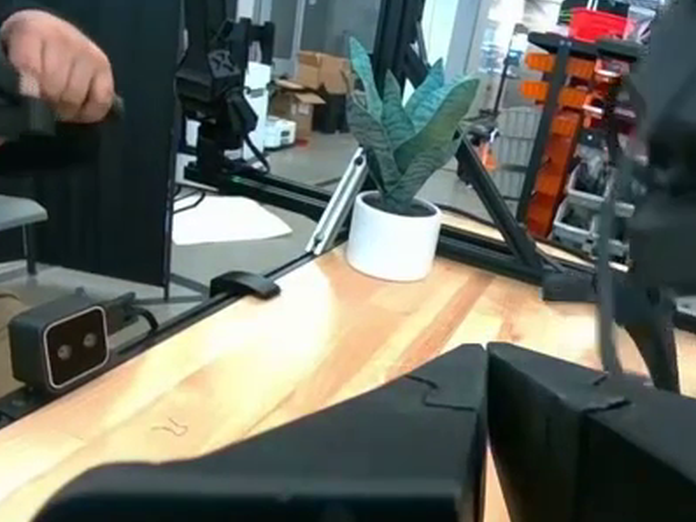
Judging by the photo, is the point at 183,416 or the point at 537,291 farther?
the point at 537,291

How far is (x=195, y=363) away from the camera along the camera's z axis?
42.6 cm

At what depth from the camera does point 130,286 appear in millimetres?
2143

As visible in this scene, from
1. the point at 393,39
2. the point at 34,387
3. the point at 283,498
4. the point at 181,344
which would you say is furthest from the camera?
the point at 393,39

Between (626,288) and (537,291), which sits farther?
(537,291)

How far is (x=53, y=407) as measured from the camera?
1.204 feet

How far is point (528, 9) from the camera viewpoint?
3944 mm

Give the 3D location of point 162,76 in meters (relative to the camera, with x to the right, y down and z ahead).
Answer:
(-0.561, -0.568, 1.842)

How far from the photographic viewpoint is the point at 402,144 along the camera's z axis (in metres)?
0.574

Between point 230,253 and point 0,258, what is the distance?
2.636ft

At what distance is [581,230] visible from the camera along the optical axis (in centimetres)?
212.6

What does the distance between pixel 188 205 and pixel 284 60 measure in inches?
73.33

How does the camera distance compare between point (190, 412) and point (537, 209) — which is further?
point (537, 209)

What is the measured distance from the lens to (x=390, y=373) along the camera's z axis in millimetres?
441

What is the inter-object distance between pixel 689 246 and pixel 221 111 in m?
0.633

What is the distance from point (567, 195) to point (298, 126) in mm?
2395

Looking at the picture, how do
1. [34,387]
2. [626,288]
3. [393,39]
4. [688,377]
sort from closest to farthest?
[626,288], [34,387], [688,377], [393,39]

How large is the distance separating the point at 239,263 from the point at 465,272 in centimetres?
189.7

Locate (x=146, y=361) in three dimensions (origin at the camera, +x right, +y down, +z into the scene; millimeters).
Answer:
(-140, 71, 422)

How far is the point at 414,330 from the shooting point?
0.515m

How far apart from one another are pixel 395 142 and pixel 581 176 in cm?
180.4

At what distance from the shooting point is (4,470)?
31.7 centimetres

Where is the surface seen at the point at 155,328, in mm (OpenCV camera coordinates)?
(-146, 52, 459)
